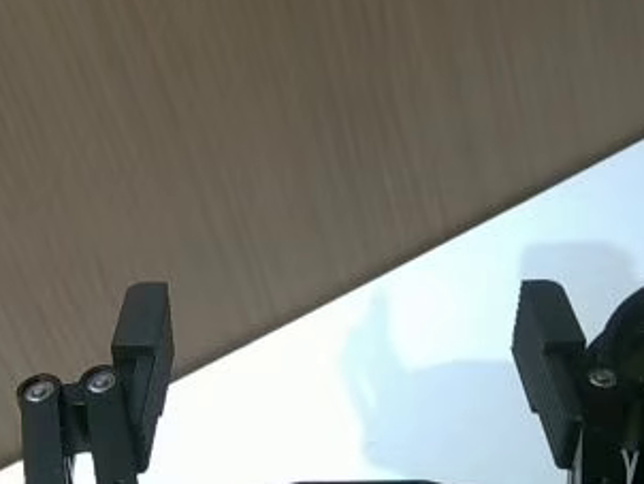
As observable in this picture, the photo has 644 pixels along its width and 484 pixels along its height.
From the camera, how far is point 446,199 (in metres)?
0.46

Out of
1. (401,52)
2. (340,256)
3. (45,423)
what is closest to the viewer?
(45,423)

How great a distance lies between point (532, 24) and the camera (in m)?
0.43

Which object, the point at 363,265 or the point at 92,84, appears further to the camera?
the point at 363,265

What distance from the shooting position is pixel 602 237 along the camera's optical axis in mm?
430

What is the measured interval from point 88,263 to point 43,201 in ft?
0.12

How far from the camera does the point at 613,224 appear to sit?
436 millimetres

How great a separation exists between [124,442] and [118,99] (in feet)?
0.74

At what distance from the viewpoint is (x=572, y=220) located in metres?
0.45

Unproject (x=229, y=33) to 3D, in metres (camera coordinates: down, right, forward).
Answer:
(-0.093, -0.041, 0.365)

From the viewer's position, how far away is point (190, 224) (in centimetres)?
39.5

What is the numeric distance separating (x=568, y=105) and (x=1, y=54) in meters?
0.30

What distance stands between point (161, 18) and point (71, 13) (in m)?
0.04

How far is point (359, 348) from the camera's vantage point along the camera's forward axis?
409 mm

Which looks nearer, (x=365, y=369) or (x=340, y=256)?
(x=365, y=369)

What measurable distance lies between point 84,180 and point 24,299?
0.196 ft

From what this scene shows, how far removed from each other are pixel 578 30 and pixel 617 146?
0.269 feet

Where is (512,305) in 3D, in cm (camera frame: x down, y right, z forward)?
(2.9, 9.0, 40.5)

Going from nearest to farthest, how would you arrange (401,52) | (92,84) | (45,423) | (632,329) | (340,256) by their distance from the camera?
(45,423)
(632,329)
(92,84)
(401,52)
(340,256)

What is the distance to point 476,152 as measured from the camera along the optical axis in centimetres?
45.2

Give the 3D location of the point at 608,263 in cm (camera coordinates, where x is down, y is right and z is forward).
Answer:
(1.0, 13.9, 41.3)

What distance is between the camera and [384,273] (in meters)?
0.46

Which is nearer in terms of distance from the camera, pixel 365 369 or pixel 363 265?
pixel 365 369
